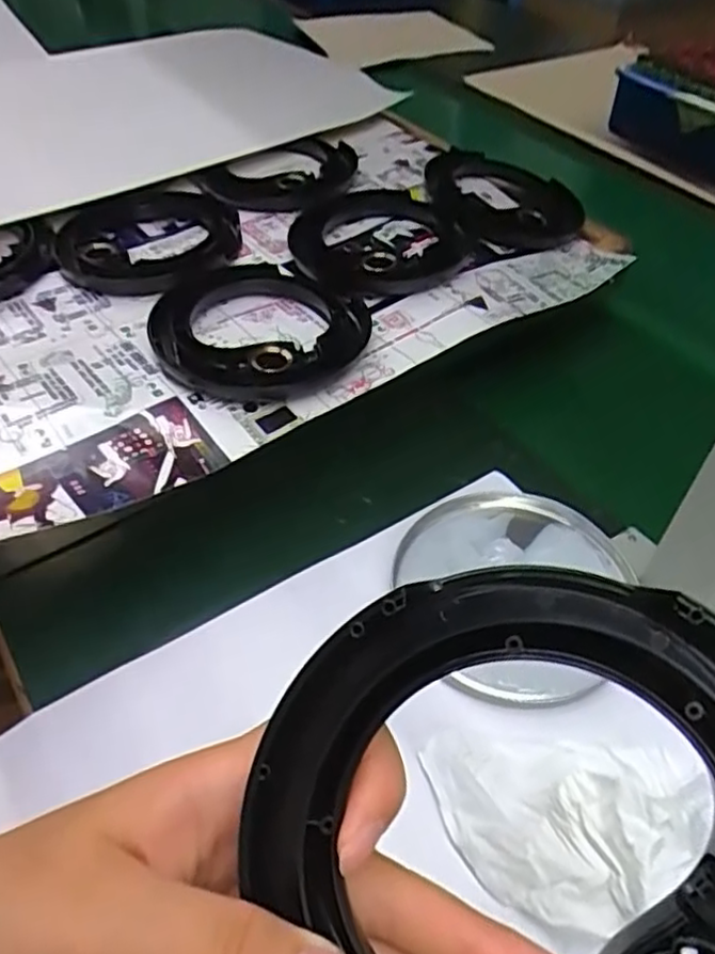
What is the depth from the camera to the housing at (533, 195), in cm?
58.4
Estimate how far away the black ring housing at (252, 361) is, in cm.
44.4
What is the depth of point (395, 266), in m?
0.506
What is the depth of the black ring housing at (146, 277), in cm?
52.3
